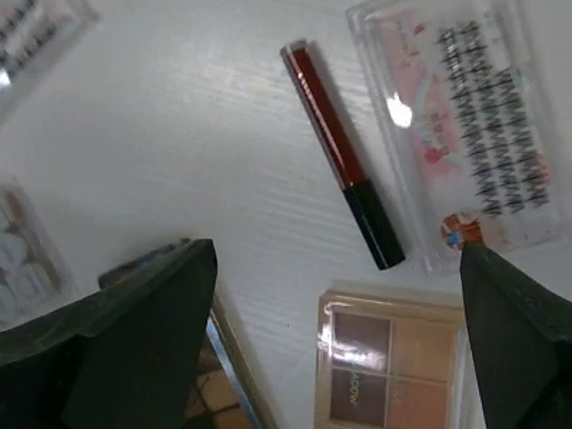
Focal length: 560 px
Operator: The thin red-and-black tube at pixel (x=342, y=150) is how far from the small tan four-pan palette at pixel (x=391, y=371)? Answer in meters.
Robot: 0.101 m or so.
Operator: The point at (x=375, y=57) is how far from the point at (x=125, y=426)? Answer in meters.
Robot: 0.180 m or so.
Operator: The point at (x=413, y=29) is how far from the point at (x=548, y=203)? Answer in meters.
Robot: 0.091 m or so.
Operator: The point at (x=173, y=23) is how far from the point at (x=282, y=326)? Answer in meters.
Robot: 0.151 m or so.
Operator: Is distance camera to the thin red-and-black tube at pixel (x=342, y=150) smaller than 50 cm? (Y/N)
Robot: Y
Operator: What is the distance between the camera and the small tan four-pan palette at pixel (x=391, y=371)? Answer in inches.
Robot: About 9.9 in.
